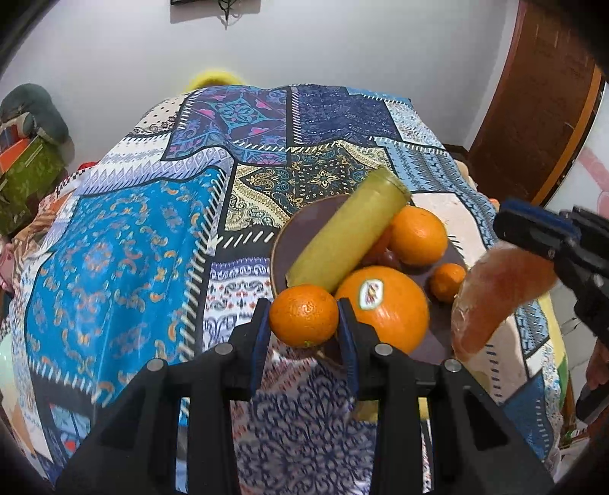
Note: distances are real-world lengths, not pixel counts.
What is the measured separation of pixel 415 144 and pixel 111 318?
0.508m

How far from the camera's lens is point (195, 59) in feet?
2.431

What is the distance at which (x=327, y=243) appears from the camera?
0.512 feet

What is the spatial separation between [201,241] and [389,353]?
17.9 cm

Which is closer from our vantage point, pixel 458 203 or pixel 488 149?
pixel 458 203

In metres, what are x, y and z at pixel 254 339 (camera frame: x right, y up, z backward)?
(-0.020, -0.037, -0.086)

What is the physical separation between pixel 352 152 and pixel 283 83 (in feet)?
3.218

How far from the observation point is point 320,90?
441 millimetres

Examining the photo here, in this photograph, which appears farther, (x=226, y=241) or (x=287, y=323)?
(x=226, y=241)

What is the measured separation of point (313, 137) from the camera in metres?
0.353

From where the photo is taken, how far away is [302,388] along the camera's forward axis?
0.139m

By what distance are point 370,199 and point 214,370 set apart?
13.3cm

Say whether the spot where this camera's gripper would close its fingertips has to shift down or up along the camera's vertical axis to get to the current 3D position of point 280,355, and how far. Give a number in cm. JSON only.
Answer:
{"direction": "down", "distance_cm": 4.3}

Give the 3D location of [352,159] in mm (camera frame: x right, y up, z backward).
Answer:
(68, 126, -322)

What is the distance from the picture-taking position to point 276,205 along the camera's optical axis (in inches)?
9.82

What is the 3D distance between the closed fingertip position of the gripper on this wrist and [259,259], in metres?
0.080

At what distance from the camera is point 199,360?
71 millimetres

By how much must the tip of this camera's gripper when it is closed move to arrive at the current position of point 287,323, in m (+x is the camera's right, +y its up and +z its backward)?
(-0.008, 0.001, 0.033)

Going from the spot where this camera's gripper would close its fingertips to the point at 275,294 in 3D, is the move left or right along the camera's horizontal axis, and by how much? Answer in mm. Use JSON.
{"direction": "left", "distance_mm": 22}

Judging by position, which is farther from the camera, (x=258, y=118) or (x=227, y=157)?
(x=258, y=118)

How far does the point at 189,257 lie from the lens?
181 mm

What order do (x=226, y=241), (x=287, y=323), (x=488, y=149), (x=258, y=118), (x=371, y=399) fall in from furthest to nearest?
(x=488, y=149), (x=258, y=118), (x=226, y=241), (x=287, y=323), (x=371, y=399)

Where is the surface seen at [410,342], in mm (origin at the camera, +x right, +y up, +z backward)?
(63, -58, -123)

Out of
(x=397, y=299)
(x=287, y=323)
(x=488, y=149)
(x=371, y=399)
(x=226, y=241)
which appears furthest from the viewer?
(x=488, y=149)

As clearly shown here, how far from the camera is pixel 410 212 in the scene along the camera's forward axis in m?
0.196

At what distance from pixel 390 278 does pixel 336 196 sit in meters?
0.136

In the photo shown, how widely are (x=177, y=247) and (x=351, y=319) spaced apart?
169 mm
